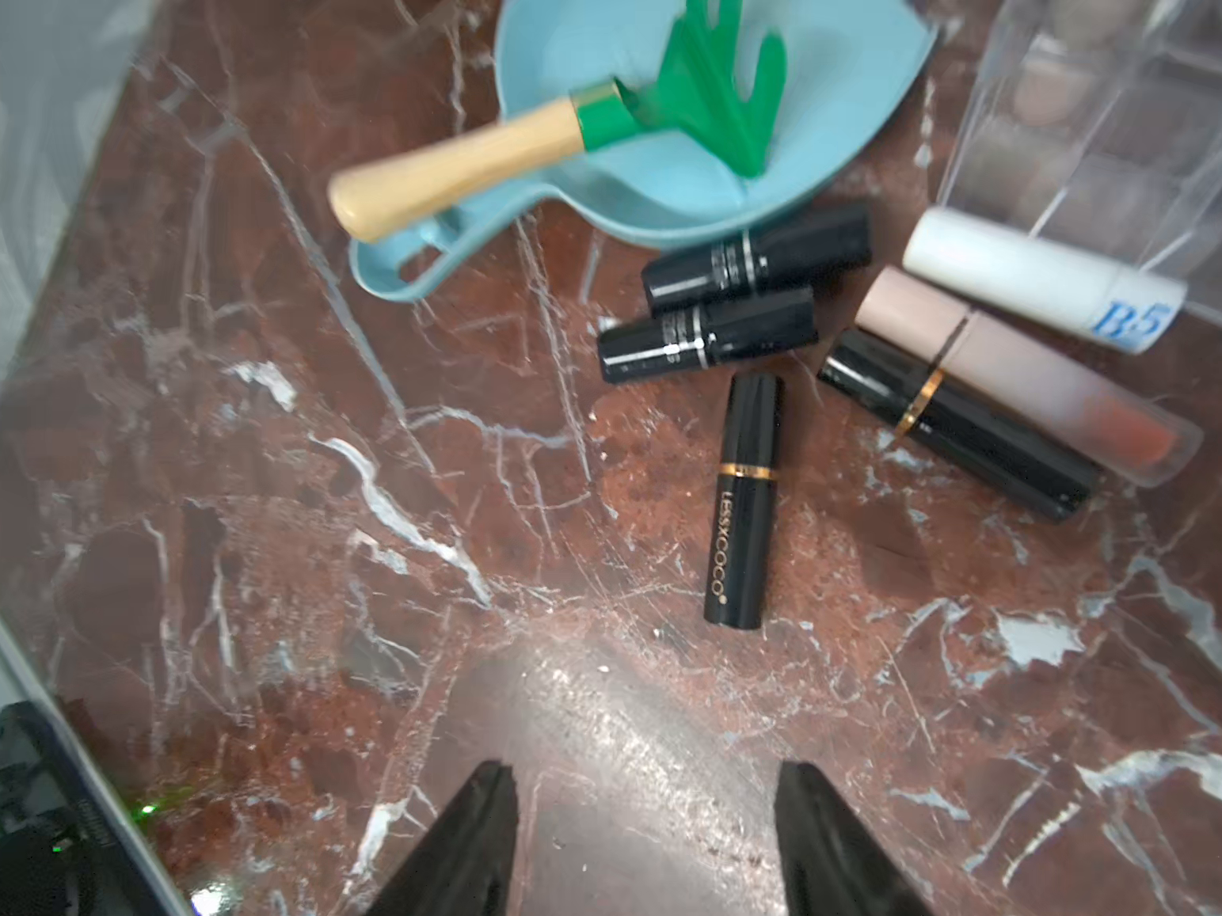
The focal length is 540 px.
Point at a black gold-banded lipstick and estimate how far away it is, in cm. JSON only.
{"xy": [752, 420], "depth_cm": 17.4}
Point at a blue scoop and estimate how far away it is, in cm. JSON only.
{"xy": [652, 189], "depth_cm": 20.5}
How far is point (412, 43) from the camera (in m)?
0.26
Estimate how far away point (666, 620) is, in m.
0.20
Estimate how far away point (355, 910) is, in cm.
24.0
